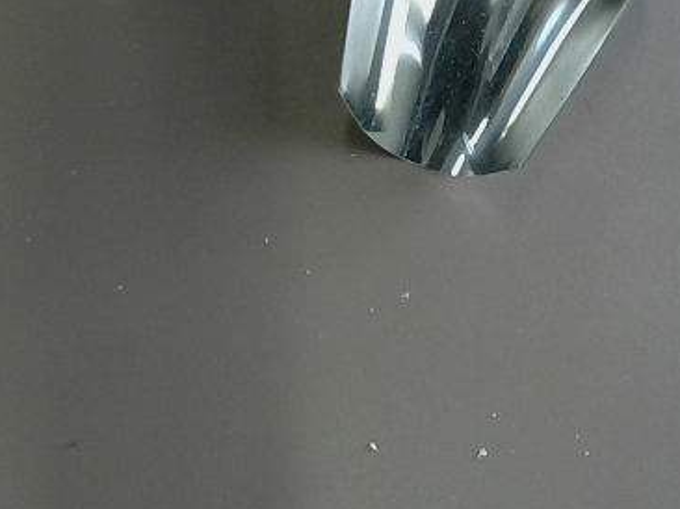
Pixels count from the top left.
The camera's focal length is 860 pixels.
How far is the spot at pixel <95, 443> from me, looking through this camera?
Answer: 0.320 meters
dist the spot at pixel <262, 446> to the spot at pixel <156, 26>?
Answer: 0.153 meters
Need depth of the spot at pixel <337, 71> from the camera.
Answer: 0.305 meters
Quick one: depth of the spot at pixel <156, 26>?
Answer: 0.308 meters
Give me the range from the camera to the spot at pixel <350, 220>.
Answer: 0.308 meters
Tell me how far into the scene the spot at pixel <262, 446> sits, measured from the camera.
Answer: 0.316 meters
Please tell me the depth of the spot at pixel <205, 418> as seen from the camera.
Answer: 0.317 meters
